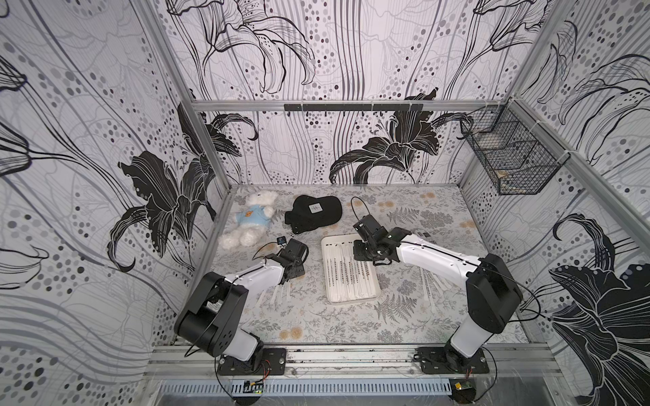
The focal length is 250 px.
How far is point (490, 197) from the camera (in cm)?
107.0
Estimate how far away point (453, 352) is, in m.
0.66
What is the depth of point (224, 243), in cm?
95.2
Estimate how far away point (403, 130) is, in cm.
105.4
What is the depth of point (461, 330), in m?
0.59
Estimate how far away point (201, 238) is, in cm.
105.9
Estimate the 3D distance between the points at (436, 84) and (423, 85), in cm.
4.5
